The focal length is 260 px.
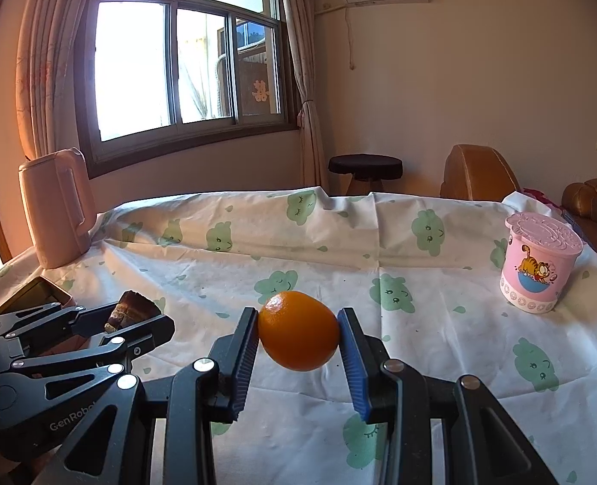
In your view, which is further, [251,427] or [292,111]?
[292,111]

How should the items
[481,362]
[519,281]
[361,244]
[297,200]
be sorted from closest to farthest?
1. [481,362]
2. [519,281]
3. [361,244]
4. [297,200]

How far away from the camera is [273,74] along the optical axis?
1.96 m

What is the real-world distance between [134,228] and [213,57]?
5.441 ft

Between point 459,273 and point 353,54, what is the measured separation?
2459 mm

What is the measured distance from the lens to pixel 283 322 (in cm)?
10.6

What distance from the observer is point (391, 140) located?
84.96 inches

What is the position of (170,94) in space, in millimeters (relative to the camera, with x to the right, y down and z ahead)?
(-739, -862, 1224)

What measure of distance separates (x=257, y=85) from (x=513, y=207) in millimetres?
2101

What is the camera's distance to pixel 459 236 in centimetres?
29.5

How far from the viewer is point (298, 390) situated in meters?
0.17

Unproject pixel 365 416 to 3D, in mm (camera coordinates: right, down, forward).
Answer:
(20, 51, 64)

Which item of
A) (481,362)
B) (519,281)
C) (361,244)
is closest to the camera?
(481,362)

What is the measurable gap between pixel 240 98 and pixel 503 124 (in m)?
2.14

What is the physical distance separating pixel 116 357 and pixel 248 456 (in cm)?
9.8

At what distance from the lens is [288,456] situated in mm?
119

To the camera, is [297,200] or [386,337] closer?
[386,337]

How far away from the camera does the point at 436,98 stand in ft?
5.83

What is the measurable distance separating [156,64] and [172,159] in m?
0.62

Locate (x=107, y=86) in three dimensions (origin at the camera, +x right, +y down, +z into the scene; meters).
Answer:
(-0.962, -0.795, 0.897)

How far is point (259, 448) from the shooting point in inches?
4.94

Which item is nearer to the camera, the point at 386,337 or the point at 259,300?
the point at 386,337

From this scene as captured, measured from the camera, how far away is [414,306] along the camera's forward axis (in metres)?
0.24
